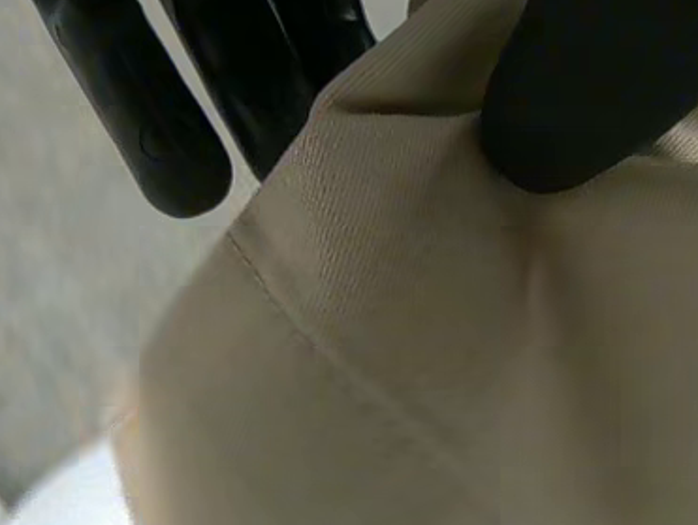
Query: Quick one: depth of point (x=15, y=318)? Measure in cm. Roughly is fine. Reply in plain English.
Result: About 62 centimetres from the camera.
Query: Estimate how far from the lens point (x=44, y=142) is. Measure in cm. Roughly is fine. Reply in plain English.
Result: Estimated at 59 centimetres.
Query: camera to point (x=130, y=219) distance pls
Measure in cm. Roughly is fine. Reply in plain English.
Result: The camera is 62 centimetres from point (x=130, y=219).
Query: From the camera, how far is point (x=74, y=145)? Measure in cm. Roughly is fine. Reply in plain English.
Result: The depth is 59 centimetres.
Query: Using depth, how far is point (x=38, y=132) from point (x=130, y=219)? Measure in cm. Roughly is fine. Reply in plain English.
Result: roughly 10 centimetres
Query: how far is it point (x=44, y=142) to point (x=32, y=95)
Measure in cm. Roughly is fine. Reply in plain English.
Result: It comes to 4 centimetres.
